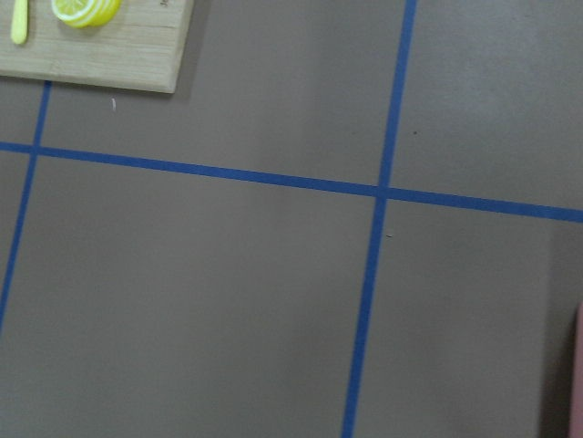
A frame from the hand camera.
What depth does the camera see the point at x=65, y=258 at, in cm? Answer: About 45.4 cm.
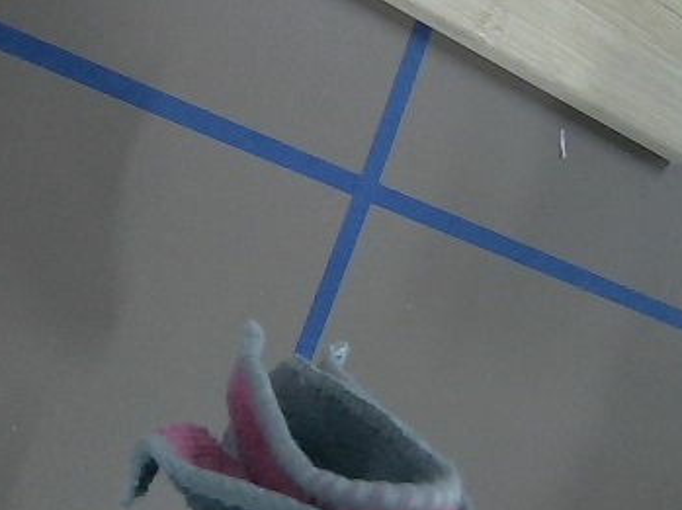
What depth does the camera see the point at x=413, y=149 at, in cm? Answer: About 43.0 cm.
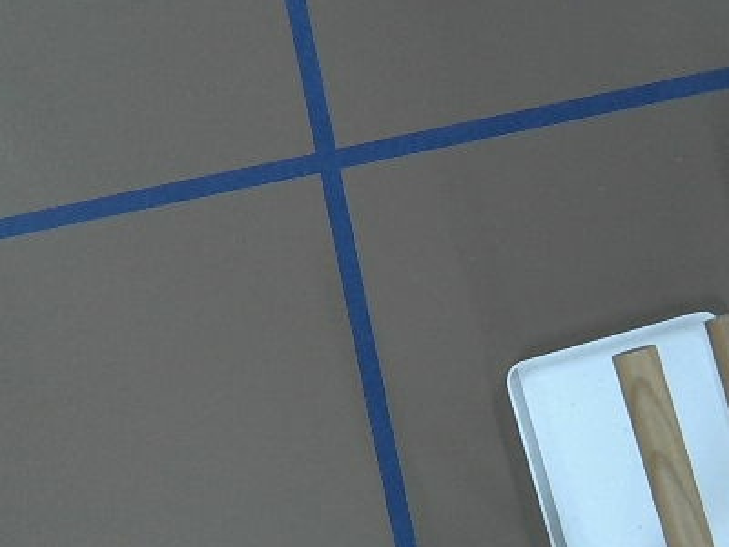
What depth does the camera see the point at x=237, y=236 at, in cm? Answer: About 41.9 cm.
